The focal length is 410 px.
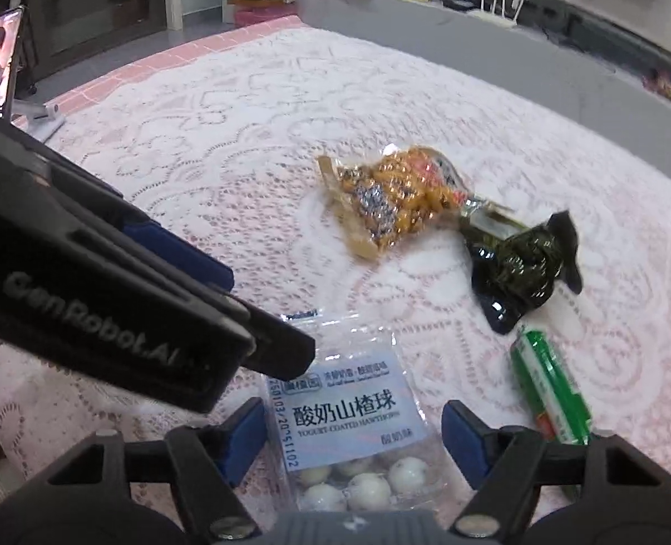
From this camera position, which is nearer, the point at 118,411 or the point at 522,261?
the point at 118,411

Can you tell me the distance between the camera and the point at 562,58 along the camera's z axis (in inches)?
49.53

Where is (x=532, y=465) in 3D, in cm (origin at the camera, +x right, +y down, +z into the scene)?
(4.0, 3.8, 7.1)

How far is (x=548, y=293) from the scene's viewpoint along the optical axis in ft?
0.649

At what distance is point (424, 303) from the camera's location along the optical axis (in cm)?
21.3

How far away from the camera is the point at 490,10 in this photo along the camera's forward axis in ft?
4.827

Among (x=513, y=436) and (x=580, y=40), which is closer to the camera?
(x=513, y=436)

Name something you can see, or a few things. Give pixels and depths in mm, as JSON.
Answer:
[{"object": "yogurt-coated hawthorn ball packet", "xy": [346, 423], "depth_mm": 144}]

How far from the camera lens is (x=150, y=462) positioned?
0.077 m

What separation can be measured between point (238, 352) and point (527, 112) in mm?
459

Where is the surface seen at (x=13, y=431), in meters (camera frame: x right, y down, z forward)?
(-0.157, 0.071, 0.145)

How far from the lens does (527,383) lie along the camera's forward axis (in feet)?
0.563

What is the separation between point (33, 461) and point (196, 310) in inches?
5.87

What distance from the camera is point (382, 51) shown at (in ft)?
1.708

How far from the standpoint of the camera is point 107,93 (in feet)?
1.355

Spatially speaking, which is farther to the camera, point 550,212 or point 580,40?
point 580,40

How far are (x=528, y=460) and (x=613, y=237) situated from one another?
0.271m

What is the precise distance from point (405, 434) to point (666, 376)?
0.175 m
